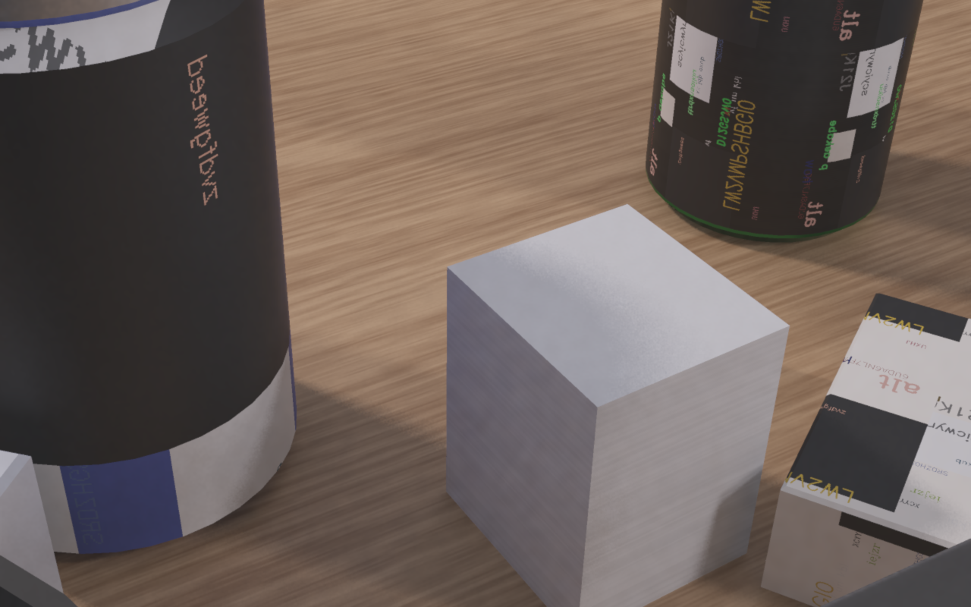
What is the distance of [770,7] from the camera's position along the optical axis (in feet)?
1.079

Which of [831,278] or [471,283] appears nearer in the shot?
[471,283]

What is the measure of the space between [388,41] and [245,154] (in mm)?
233

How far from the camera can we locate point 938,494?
254mm

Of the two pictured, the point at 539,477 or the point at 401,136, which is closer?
the point at 539,477

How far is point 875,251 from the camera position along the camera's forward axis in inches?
14.51

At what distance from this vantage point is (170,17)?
0.217 meters

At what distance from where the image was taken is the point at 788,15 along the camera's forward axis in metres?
0.329

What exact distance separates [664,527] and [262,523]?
0.274 ft

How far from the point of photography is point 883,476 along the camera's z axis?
25.8cm

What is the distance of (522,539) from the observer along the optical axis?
0.267m

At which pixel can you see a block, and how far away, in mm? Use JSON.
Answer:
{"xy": [608, 409], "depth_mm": 228}

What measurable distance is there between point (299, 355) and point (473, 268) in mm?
84

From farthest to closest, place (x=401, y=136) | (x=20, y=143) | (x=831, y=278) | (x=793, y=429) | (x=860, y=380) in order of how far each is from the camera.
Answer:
(x=401, y=136) → (x=831, y=278) → (x=793, y=429) → (x=860, y=380) → (x=20, y=143)

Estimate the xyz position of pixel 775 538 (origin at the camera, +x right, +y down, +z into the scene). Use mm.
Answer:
(55, 45, 262)

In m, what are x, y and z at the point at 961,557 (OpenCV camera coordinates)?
(0.046, 0.025, 0.134)

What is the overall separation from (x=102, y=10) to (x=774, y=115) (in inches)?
7.40

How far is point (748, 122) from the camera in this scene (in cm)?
34.8
